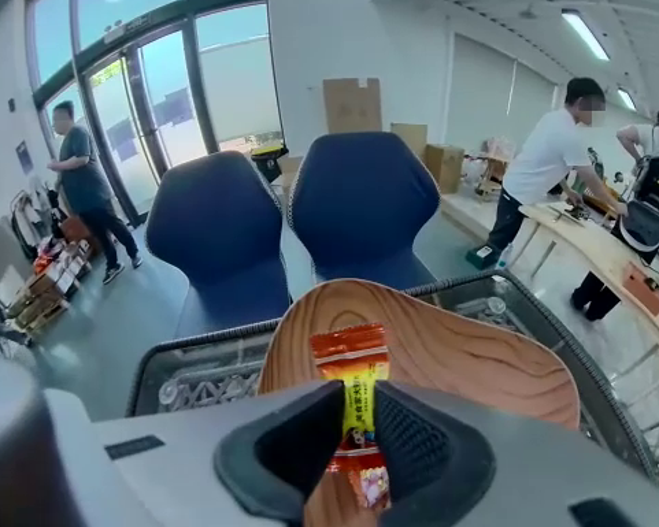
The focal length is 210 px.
The depth gap between the wooden bowl at (474, 349) and the farther spot at (240, 359) is 92 mm.
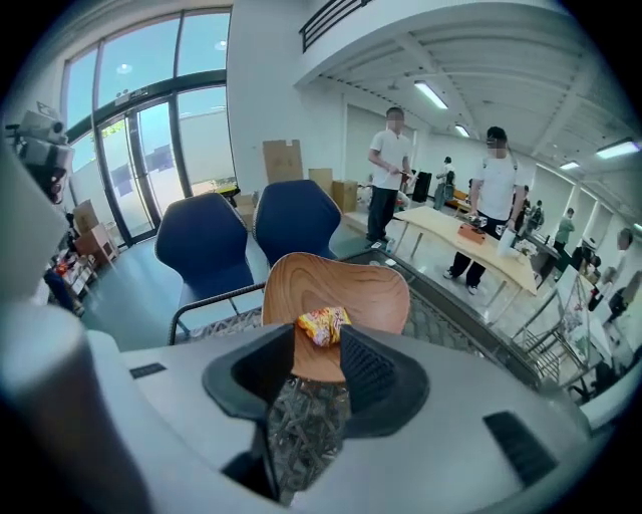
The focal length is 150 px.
The depth gap between the spot at (189, 295) and the farther spot at (432, 205) is 3532 mm.
